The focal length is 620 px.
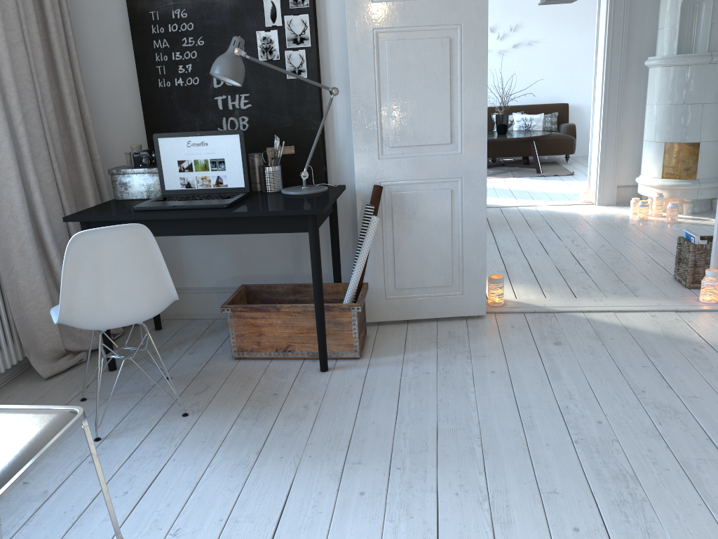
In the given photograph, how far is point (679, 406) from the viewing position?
7.83 feet

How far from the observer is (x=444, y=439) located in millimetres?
2245

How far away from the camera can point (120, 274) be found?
87.9 inches

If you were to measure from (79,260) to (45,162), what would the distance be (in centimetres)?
98

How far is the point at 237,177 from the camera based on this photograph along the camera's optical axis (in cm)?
297

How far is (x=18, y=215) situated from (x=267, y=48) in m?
1.40

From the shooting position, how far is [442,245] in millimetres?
3234

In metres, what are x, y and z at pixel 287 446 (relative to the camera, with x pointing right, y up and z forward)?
(-0.26, -0.60, 2.26)

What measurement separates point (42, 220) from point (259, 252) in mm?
1110

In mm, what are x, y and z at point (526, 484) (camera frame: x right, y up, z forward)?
(530, -645, 1971)

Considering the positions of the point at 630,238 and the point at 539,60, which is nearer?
the point at 630,238

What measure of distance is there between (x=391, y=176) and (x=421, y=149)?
20 centimetres

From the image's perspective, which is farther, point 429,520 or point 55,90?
point 55,90

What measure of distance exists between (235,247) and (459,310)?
129 centimetres

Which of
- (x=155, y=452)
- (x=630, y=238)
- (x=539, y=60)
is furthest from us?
(x=539, y=60)

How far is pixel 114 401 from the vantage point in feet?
8.78

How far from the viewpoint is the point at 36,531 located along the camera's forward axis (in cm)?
188

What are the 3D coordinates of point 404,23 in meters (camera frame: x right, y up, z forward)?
(0.21, 1.20, 2.91)

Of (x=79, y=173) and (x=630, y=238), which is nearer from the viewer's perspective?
(x=79, y=173)

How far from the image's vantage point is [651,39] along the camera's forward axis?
18.5 ft

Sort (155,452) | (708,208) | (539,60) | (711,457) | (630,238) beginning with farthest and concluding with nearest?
(539,60) > (708,208) > (630,238) > (155,452) > (711,457)

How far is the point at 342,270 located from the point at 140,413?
1.35 m

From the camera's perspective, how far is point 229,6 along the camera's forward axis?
305 cm
